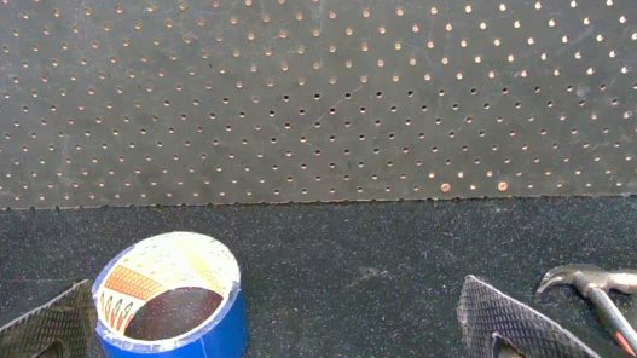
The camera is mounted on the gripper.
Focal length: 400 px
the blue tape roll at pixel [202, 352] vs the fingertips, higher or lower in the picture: Lower.
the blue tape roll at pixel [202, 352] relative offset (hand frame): Left 4 centimetres, then down 12 centimetres, then forward 7 centimetres.
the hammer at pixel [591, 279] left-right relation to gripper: Right.
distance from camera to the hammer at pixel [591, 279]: 26 centimetres.
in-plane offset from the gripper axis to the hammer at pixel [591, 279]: Right 21 centimetres, then down 12 centimetres.
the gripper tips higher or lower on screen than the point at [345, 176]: Lower.
